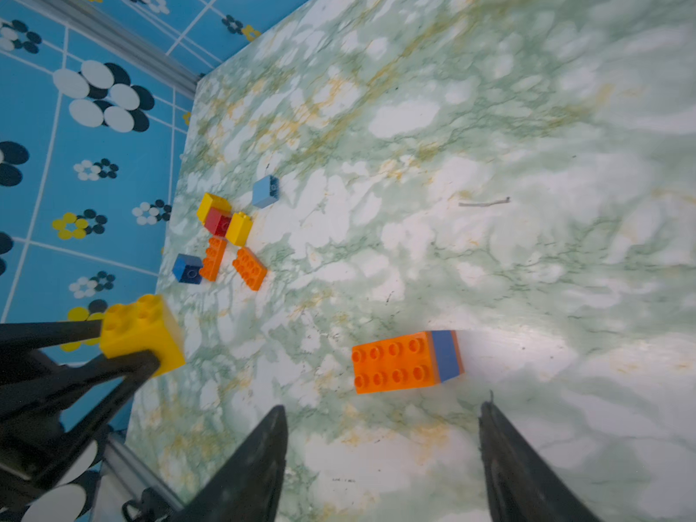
3D dist the spot at (620,181) to the spot at (683,310) (centimeters) = 8.3
the spot at (155,193) distance from the spot at (615,93) (centimeters) = 78.8
sensor-to-spot at (683,310) distance (centimeters) = 15.1
distance from camera to the spot at (121,130) (centimeters) = 64.6
